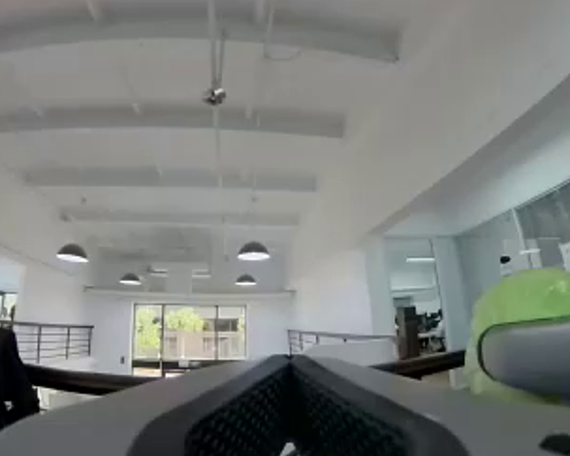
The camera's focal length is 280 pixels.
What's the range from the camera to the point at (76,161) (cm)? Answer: Around 401.4 centimetres.
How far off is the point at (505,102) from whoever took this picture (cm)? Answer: Around 141.4 centimetres.
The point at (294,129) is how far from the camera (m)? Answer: Around 3.705 metres.
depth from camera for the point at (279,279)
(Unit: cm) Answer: Around 692.1 centimetres.
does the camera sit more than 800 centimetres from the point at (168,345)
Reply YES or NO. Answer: NO.
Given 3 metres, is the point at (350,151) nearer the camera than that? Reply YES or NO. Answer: NO.
